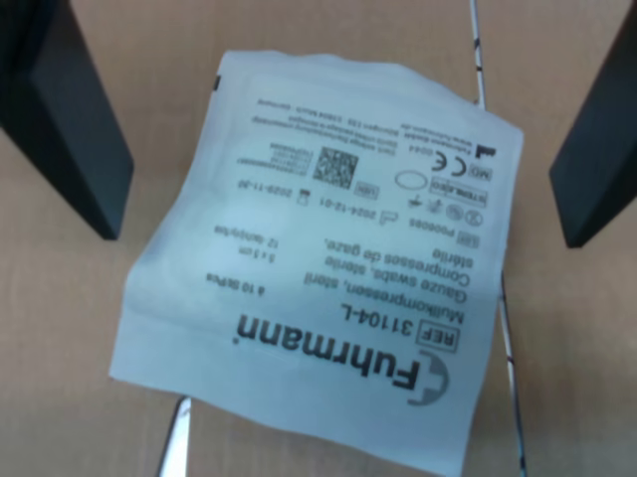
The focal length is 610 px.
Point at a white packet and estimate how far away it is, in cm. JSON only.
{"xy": [313, 287], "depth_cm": 11.7}
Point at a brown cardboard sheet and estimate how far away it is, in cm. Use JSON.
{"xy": [544, 47], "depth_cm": 17.7}
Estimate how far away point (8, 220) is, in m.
0.163
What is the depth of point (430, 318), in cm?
11.5
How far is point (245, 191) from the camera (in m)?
0.126
